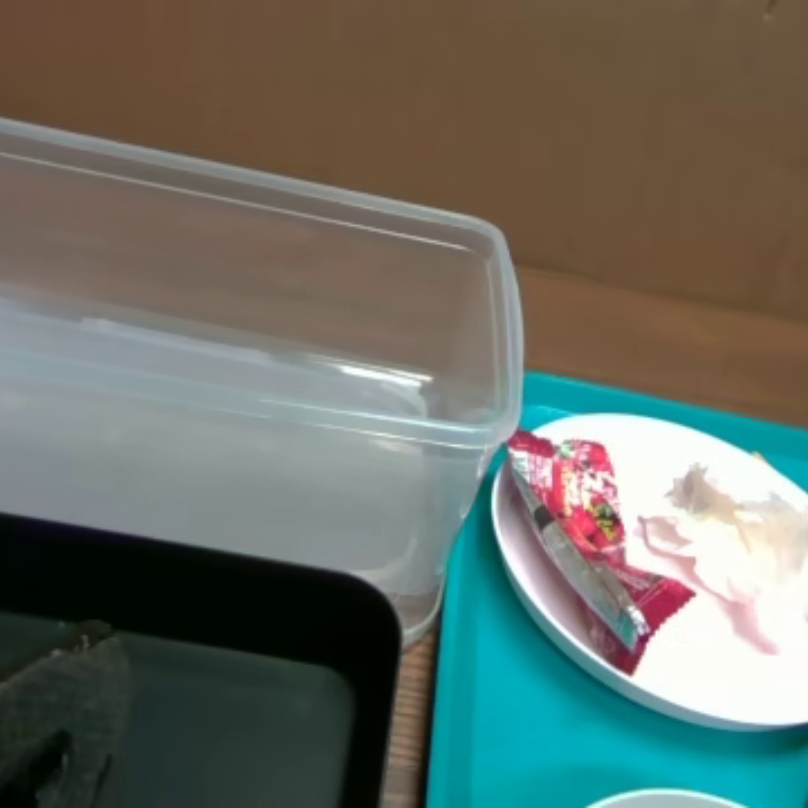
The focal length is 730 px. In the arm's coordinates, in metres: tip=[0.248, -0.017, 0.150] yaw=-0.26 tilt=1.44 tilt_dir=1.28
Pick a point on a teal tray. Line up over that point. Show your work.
Teal tray: pixel (544, 741)
Spot straight below the gripper: below the image
Offset right in the image ≈ 0.062 m
Offset up in the image ≈ 0.089 m
Image right, in the arm's axes = (cos(yaw), sin(yaw)) = (cos(-0.26), sin(-0.26)) = (0.966, -0.257)
Image up, in the arm's axes = (-sin(yaw), cos(yaw)) = (0.257, 0.966)
Move = offset right × image right + offset up × image up = 0.062 × (0.966, -0.257) + 0.089 × (0.257, 0.966) = (0.083, 0.070) m
Goal = tip + move = (0.248, -0.017) + (0.083, 0.070) = (0.331, 0.053) m
Distance to move = √(0.083² + 0.070²) = 0.109 m
Lined up to begin with (within 0.02 m)? 0.109 ≥ 0.02, so no
